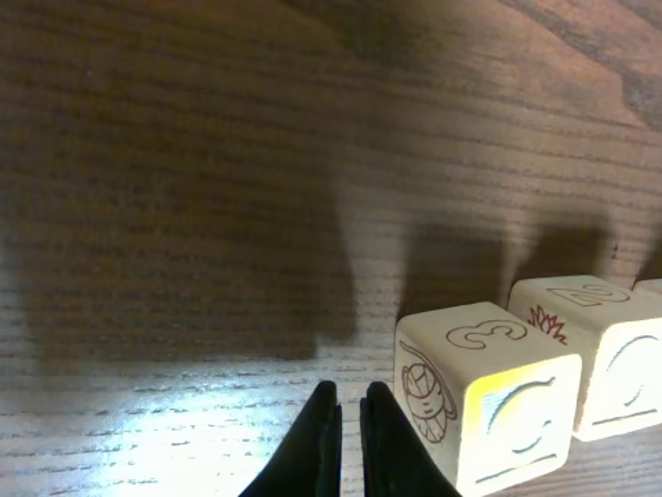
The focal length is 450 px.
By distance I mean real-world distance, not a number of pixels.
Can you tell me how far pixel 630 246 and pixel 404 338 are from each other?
0.081 metres

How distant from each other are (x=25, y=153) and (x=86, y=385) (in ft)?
0.151

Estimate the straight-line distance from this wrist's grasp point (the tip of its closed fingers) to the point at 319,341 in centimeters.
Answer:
1.7

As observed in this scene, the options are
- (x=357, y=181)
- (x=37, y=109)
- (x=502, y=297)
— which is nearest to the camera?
(x=37, y=109)

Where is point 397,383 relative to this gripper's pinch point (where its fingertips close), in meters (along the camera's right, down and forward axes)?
(0.014, 0.000, 0.016)

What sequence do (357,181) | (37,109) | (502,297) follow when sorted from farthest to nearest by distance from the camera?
(502,297) > (357,181) > (37,109)

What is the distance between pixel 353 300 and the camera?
106 mm

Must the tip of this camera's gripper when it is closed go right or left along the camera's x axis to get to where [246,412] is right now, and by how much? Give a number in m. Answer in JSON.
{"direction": "left", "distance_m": 0.022}

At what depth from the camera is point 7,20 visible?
73mm

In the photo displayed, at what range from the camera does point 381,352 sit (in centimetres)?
11.2

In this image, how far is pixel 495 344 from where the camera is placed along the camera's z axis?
0.095 m

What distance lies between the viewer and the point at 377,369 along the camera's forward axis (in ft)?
0.372

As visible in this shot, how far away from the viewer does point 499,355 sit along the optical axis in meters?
0.091

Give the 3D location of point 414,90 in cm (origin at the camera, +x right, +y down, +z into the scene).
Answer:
(1.8, -3.5, 9.7)

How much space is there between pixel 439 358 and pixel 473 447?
18mm

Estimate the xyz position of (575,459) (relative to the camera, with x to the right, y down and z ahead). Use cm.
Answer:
(8.5, 7.3, 15.0)

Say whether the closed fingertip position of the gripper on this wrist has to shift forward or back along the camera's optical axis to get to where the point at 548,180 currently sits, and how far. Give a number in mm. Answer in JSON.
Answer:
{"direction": "forward", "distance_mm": 20}

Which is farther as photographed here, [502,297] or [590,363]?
[502,297]

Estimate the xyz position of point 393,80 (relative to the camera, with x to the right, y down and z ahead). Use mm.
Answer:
(14, -36, 95)

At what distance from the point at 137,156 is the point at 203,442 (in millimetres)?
65

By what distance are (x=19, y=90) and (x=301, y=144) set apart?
1.93 inches

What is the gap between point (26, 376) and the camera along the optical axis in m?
0.088

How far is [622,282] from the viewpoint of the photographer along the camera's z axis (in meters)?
0.134

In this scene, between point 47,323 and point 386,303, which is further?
point 386,303

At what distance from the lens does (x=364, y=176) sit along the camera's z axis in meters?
0.099

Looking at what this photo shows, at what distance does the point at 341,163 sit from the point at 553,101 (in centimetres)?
5.8

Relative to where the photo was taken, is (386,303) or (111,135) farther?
(386,303)
